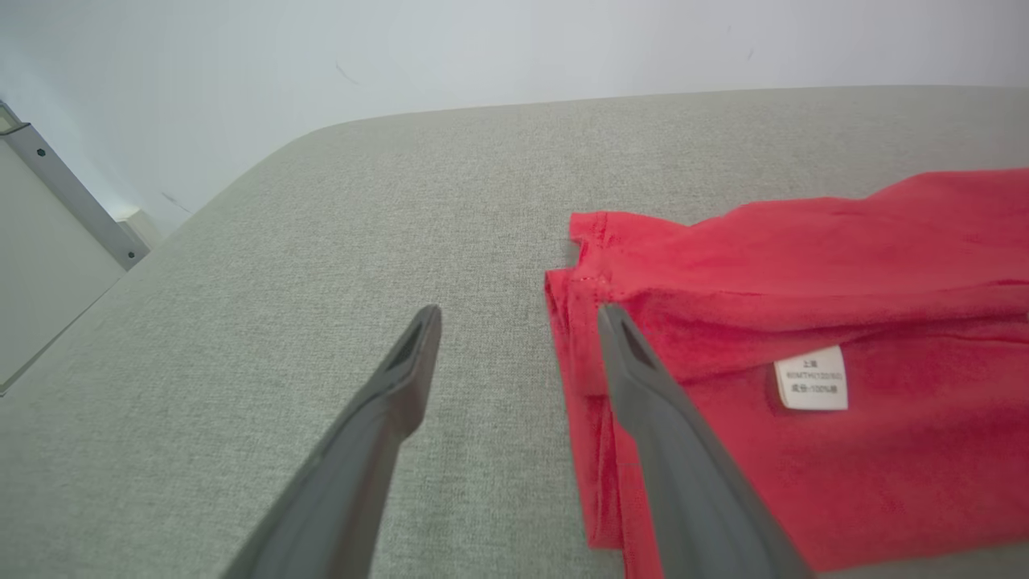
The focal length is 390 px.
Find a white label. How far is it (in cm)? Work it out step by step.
Position in the image: (811, 377)
Edges: (807, 354), (816, 411)
Apparent size = √((816 − 807)² + (411 − 354)²) = 58 px
Actual size ≈ 2.2 cm
Distance from the camera = focal length × actual size / apparent size = 390 × 2.2 / 58 = 14.8 cm
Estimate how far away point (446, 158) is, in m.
0.304
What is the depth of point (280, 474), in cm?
15.3
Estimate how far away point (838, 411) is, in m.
0.139
